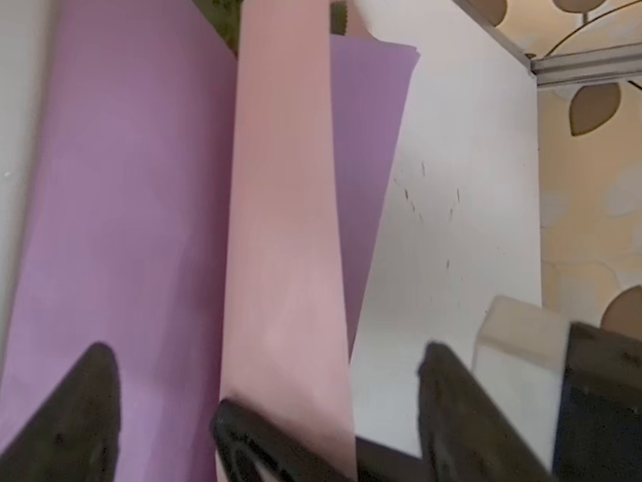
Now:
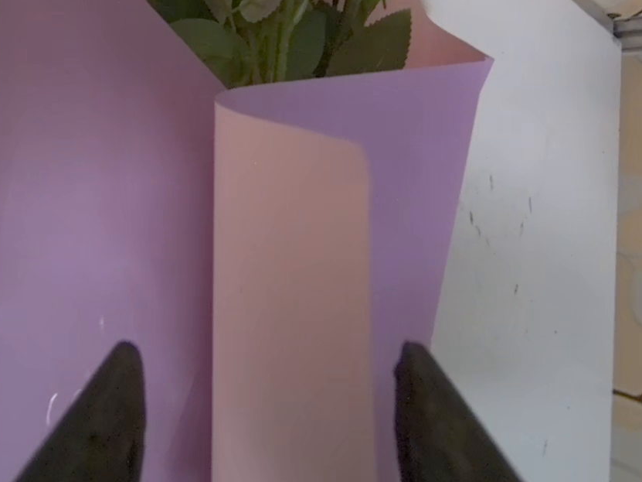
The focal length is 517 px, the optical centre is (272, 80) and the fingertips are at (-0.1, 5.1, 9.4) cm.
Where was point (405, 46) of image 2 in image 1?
[344, 26]
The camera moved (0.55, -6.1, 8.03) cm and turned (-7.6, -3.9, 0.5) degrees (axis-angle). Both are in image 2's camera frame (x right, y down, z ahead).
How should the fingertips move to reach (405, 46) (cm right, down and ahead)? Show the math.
In image 1: (344, 26)
Lens distortion: small
Corrected for the turn = (344, 26) rotated by (7.6, 3.9, -0.5) degrees = (382, -47)
Parallax in y = -47 − 46 = -93 px
Pixels from centre = -47 − 80 = -127 px
Depth = (focal length × move down − pixels from centre × move ahead) ÷ parallax = (517 × (-6.1) − (-127) × 8.03) ÷ (-93) = (-3153.7 − (-1019.81)) ÷ (-93) = -2133.89 ÷ (-93) = 22.9 cm
Right of the camera = (x − centre x) × depth ÷ focal length = (405 − 272) × 22.9 ÷ 517 = 5.9 cm
Down from the camera = (y − centre y) × depth ÷ focal length = (46 − 80) × 22.9 ÷ 517 = -1.5 cm
From the fingertips = (right, down, depth) − fingertips = (5.9, -1.5, 22.9) − (-0.1, 5.1, 9.4) = (6.0, -6.6, 13.5) cm
If I closed now, would that point be between the fingertips? no
